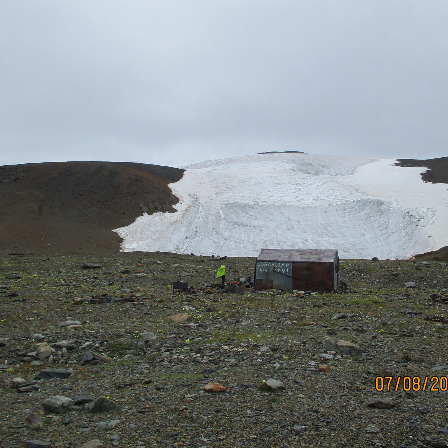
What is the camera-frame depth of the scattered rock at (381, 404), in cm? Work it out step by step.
Opposite edges: (367, 404), (395, 404)
Actual size across the line of sight ≈ 39.2 cm
Size in pixels = 395 − 367 = 28 px
Focal length ≈ 410 px
Distance = focal length × actual size ÷ size in pixels = 410 × 39.2 ÷ 28 = 574.0 cm
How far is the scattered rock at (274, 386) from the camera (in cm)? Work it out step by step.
Opposite edges: (265, 385), (284, 385)
Actual size across the line of sight ≈ 29.6 cm
Size in pixels = 284 − 265 = 19 px
Distance = focal length × actual size ÷ size in pixels = 410 × 29.6 ÷ 19 = 638.7 cm
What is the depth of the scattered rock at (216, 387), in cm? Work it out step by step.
Opposite edges: (203, 387), (227, 387)
Actual size across the line of sight ≈ 35.9 cm
Size in pixels = 227 − 203 = 24 px
Distance = focal length × actual size ÷ size in pixels = 410 × 35.9 ÷ 24 = 613.3 cm
